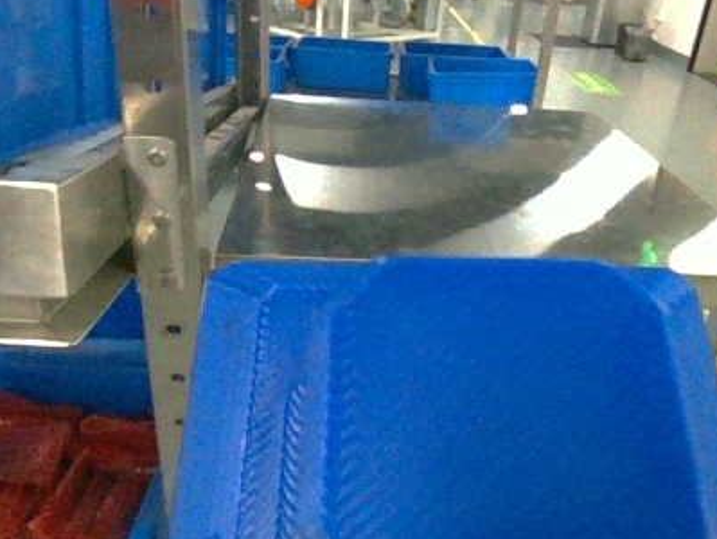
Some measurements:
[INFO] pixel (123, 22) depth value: 50.2 cm.
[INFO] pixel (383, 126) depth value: 107.5 cm.
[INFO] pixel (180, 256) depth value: 57.7 cm.
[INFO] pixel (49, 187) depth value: 41.7 cm.
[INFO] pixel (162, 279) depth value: 58.5 cm.
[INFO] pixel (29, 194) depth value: 41.5 cm.
